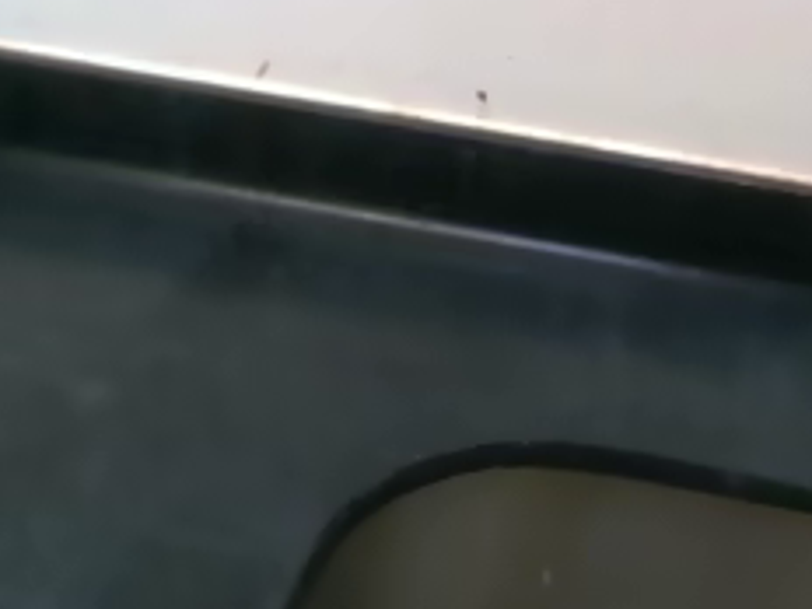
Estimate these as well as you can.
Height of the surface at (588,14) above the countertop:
100 mm
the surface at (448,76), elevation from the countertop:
65 mm
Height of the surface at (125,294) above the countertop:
0 mm
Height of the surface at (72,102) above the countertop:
34 mm
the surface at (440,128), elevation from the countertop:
46 mm
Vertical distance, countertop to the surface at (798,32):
105 mm
